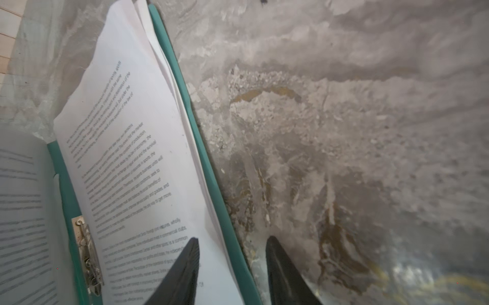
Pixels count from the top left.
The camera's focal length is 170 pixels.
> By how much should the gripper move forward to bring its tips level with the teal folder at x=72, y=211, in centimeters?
10.9 centimeters
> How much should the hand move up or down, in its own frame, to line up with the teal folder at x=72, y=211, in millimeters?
84 millimeters down
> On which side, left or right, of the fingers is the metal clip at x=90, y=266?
left
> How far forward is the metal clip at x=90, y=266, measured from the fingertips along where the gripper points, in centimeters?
6.7 centimeters
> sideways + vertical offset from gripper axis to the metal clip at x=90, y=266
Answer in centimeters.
17.2 centimeters to the left / 12.7 centimeters down
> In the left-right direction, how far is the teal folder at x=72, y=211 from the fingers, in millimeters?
211 millimeters to the left
